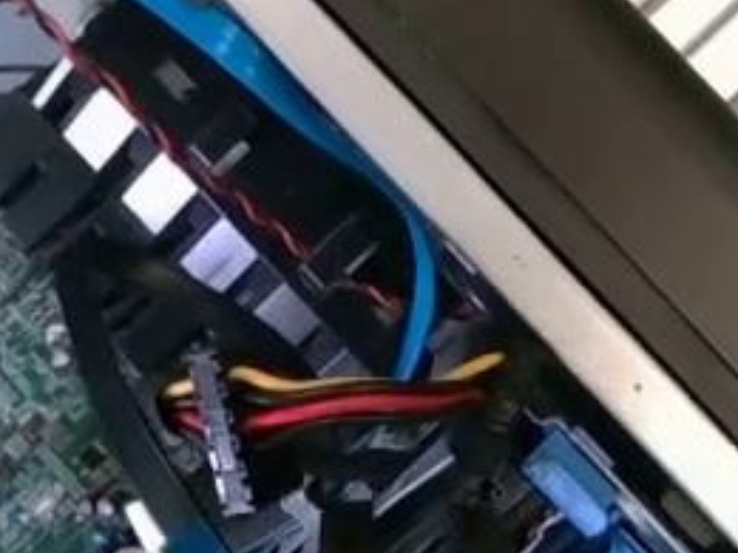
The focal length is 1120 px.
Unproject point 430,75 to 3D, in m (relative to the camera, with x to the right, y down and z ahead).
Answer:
(0.010, -0.033, 0.180)

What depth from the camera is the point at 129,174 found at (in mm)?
261

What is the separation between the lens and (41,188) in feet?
0.862

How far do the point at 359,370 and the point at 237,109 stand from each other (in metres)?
0.065

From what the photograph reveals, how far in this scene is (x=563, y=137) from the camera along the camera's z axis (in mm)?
179

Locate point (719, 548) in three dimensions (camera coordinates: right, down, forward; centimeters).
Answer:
(6.1, 4.7, 19.8)

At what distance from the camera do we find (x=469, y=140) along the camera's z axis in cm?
18.1

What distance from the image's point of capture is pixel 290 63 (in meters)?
0.182

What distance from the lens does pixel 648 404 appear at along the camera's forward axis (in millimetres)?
183

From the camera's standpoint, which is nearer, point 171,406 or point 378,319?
point 171,406

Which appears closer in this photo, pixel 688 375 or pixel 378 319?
pixel 688 375

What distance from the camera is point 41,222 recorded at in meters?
0.263

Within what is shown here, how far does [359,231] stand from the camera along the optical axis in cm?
24.6

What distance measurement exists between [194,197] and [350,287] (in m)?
0.042

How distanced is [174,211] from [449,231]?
97 millimetres

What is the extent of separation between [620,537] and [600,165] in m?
0.084

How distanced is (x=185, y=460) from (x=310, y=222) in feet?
0.282

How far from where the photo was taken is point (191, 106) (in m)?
0.250

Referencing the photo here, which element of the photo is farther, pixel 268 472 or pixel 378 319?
pixel 378 319

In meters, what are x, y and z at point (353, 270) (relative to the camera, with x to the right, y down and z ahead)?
(-0.004, -0.001, 0.251)

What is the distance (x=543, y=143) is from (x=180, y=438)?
0.074m
